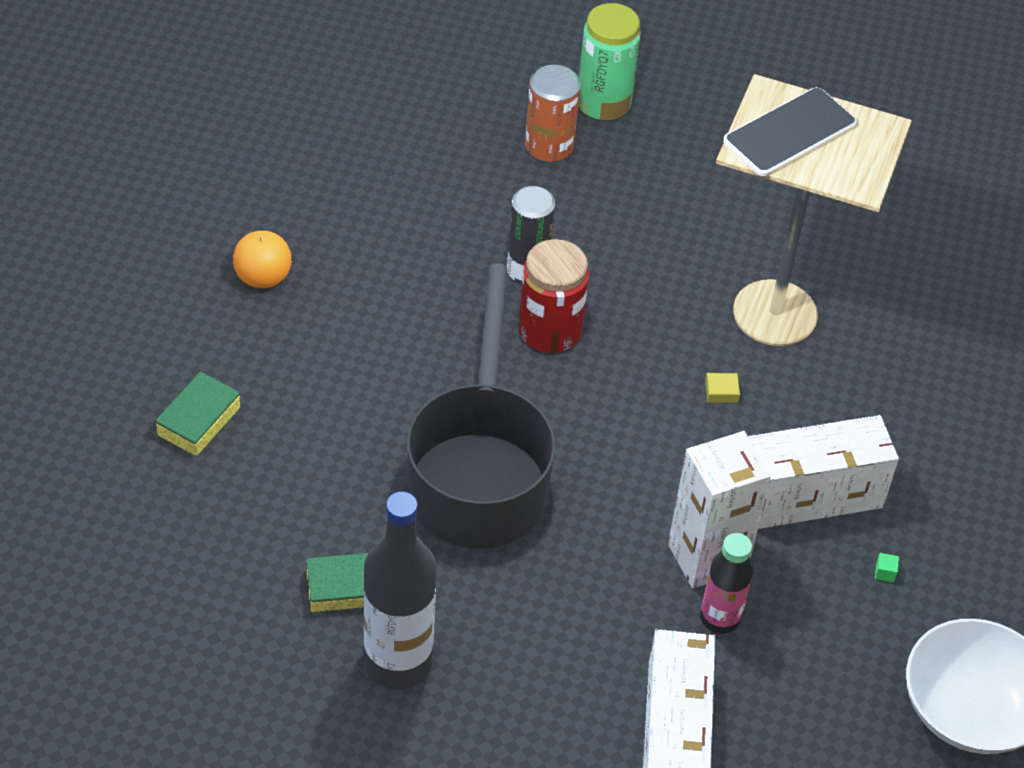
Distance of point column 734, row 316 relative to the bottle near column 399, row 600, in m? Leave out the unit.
0.71
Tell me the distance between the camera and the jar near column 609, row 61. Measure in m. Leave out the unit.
2.86
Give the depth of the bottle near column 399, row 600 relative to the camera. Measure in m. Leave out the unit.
2.25
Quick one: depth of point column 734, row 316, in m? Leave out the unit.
2.75
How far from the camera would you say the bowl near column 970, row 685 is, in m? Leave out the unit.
2.43
